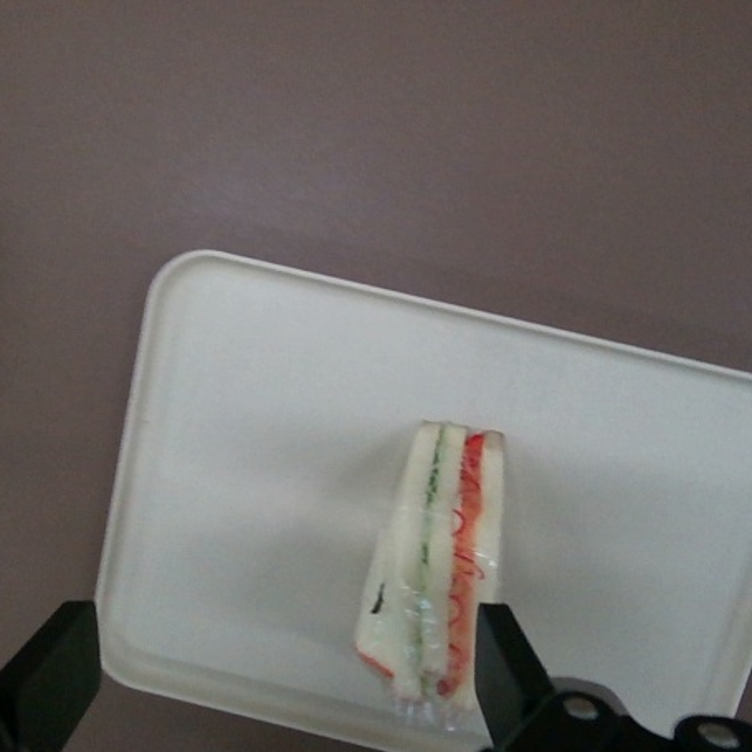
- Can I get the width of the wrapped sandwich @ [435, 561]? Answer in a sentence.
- My estimate is 2.5 in.
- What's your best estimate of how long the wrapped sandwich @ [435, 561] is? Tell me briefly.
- 5.8 in end to end.
